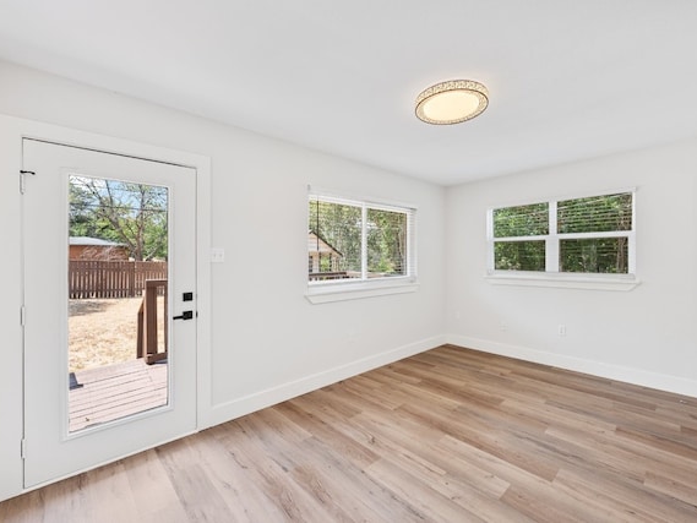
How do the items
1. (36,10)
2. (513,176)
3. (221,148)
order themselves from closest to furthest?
(36,10) → (221,148) → (513,176)

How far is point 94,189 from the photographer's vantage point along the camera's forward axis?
2.11m

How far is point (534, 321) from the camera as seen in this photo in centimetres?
392

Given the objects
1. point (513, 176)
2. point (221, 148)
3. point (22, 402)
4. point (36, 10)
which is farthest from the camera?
point (513, 176)

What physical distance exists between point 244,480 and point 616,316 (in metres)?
3.71

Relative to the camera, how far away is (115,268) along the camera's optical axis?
2170 millimetres

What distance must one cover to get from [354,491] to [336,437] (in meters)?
0.56

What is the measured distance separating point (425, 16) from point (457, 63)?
0.43 meters

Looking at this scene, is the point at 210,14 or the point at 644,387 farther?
the point at 644,387

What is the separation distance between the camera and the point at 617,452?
2108mm

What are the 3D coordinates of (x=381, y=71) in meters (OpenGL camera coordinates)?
(0.20, 1.11, -1.92)

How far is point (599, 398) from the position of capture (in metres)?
2.89

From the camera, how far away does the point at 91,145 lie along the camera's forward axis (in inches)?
82.1

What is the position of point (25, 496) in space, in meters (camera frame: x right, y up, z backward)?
(-1.75, -1.28, -1.87)

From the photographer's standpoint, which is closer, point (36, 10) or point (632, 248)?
point (36, 10)

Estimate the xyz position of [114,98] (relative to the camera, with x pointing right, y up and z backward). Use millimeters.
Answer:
(-1503, 1052, -2194)

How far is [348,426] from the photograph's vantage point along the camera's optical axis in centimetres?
253

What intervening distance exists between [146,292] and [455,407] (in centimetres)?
257

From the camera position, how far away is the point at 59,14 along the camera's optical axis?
1.52m

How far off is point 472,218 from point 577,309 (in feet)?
5.52

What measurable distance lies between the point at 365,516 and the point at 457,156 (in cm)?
312

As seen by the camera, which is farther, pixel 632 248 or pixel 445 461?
pixel 632 248

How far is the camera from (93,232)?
2.10 m
